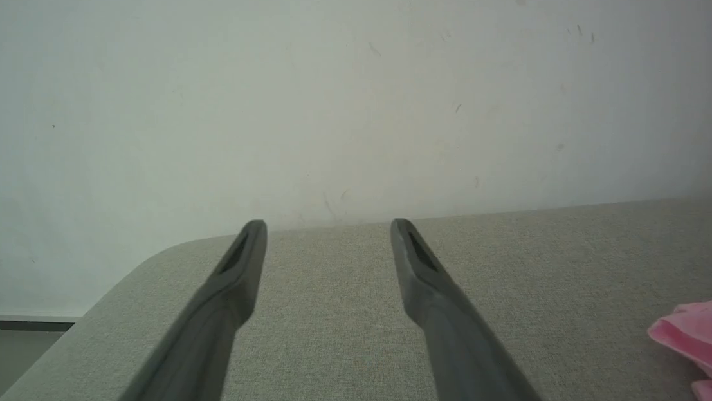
Q1. Between the spot at pixel (x=291, y=251) and the spot at pixel (x=454, y=158), how far is it?
1. 49 cm
2. 30 cm
3. 11 cm
4. 18 cm
A1. 2

Q2. Between the spot at pixel (x=181, y=211) and the spot at pixel (x=57, y=251), how far is it?
1. 79 cm
2. 36 cm
3. 169 cm
4. 365 cm
A2. 2

Q3. Between the spot at pixel (x=680, y=191) and the spot at pixel (x=132, y=78), how far is it?
1. 56 cm
2. 91 cm
A3. 2

Q4. Next: depth of the spot at pixel (x=57, y=251) minus depth of the spot at pixel (x=454, y=158).
1. 8 cm
2. 16 cm
A4. 2

Q5. Depth to the spot at pixel (x=181, y=211), please.
1. 60 cm
2. 35 cm
A5. 1

Q6. Between the spot at pixel (x=680, y=191) and the spot at pixel (x=291, y=251), what's closest to the camera?
1. the spot at pixel (x=291, y=251)
2. the spot at pixel (x=680, y=191)
A6. 1

